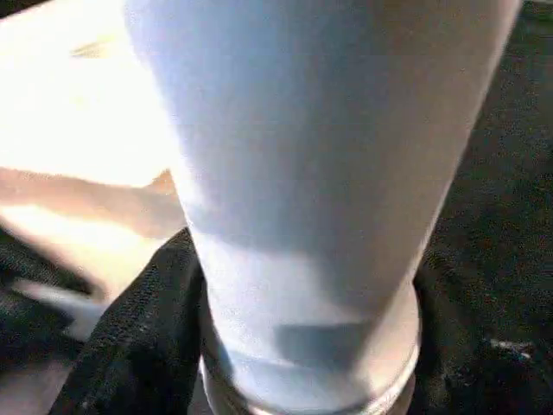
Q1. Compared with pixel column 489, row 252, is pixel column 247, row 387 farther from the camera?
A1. No.

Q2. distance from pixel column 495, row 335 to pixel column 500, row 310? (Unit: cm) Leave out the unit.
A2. 0.6

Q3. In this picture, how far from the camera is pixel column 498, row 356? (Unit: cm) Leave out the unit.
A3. 6.1

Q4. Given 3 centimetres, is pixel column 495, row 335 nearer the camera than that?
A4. No.

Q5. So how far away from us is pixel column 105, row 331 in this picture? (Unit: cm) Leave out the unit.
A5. 6.4

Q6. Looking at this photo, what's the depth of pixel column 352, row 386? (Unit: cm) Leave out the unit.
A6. 7.2

